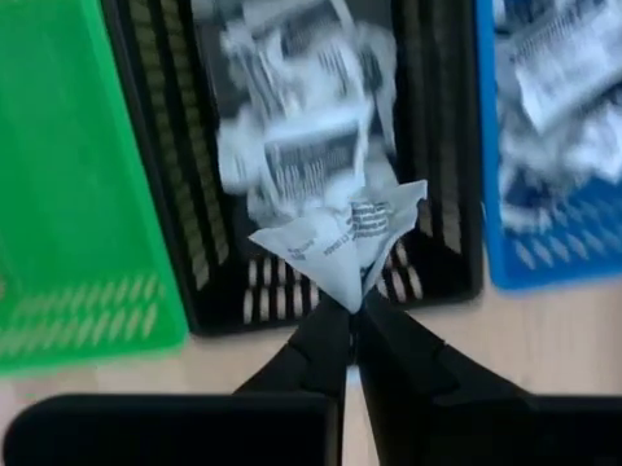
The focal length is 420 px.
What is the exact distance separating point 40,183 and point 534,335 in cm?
26.0

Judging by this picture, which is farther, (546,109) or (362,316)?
(546,109)

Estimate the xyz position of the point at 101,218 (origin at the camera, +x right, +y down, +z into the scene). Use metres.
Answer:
(-0.099, -0.007, 0.198)

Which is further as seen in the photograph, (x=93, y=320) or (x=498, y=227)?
(x=93, y=320)

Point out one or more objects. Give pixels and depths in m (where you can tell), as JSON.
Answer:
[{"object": "white packet", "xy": [342, 238]}, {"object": "black bin", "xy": [279, 291], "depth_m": 0.177}]

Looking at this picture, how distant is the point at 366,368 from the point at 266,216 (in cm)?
8.7

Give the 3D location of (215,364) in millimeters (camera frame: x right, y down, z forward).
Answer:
(-51, 71, 224)

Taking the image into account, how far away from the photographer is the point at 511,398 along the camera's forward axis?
0.037 meters

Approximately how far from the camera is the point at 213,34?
0.570ft

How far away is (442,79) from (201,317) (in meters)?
0.126

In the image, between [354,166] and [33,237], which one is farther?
[33,237]

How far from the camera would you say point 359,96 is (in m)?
0.155

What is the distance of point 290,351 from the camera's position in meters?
0.071

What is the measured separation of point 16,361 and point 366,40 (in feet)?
0.614

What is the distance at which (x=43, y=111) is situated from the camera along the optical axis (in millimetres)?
183

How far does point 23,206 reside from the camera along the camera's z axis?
0.641ft

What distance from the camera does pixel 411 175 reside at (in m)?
0.187

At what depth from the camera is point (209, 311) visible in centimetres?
16.7
